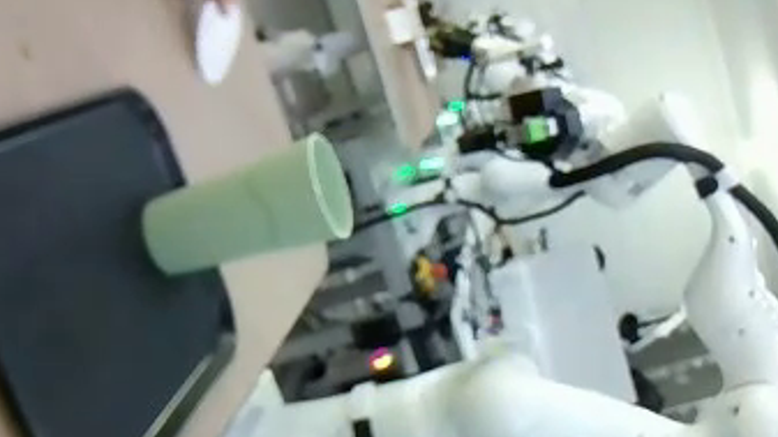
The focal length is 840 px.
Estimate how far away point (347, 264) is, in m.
2.494
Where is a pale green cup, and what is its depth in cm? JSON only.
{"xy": [285, 202], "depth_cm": 64.4}
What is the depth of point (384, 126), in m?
2.805
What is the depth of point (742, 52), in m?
4.649
